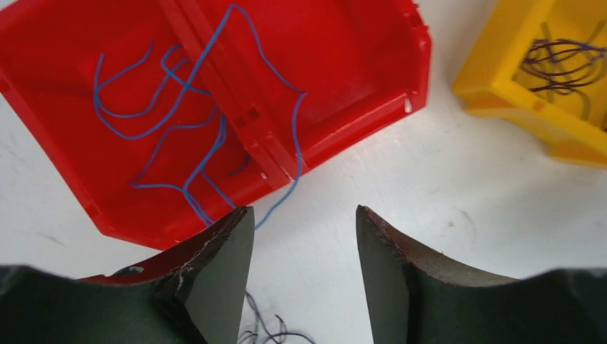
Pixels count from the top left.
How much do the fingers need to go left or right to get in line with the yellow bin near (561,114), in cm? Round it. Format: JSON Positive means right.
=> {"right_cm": 16}
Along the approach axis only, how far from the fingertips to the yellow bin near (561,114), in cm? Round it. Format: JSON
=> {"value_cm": 7}
